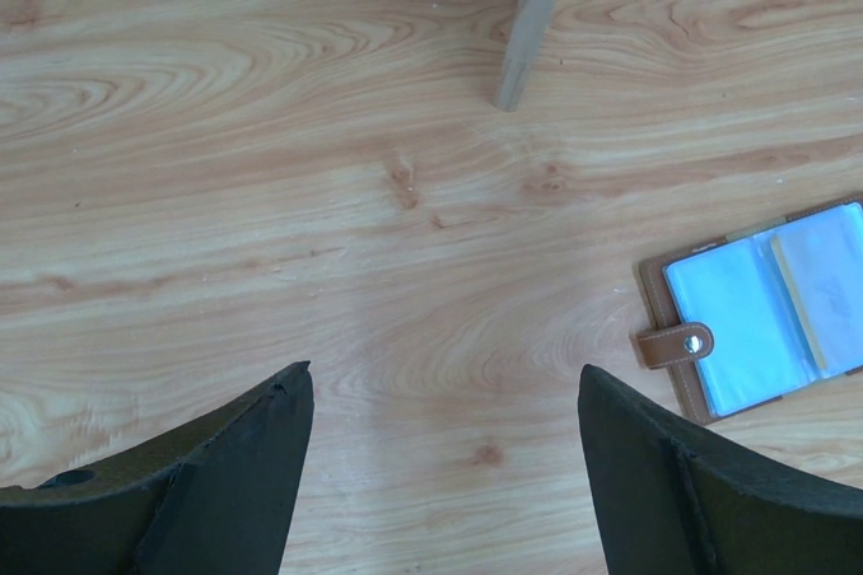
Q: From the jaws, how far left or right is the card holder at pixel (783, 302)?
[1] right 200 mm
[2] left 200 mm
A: [1] right 200 mm
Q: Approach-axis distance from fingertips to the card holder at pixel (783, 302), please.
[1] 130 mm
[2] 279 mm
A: [1] 130 mm
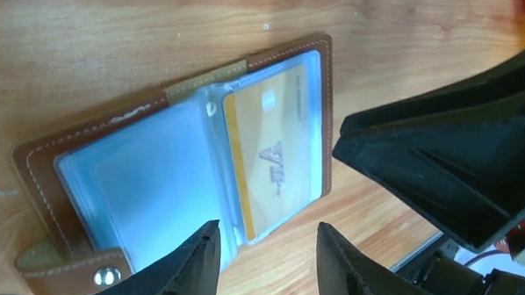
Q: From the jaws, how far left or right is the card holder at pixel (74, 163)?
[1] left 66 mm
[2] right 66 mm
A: [1] left 66 mm
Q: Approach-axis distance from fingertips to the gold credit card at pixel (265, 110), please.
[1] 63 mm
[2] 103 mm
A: [1] 63 mm
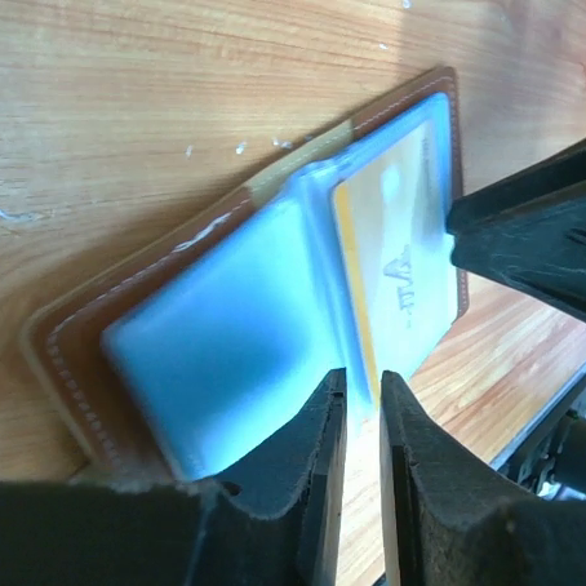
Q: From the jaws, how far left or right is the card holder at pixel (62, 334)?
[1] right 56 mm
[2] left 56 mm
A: [2] left 56 mm
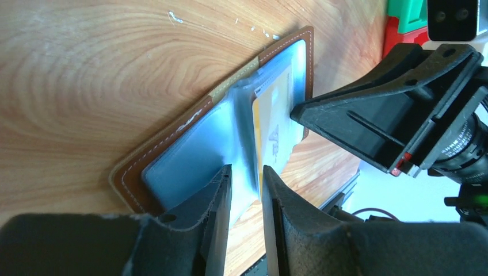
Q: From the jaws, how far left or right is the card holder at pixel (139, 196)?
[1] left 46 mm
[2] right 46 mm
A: [1] left 46 mm
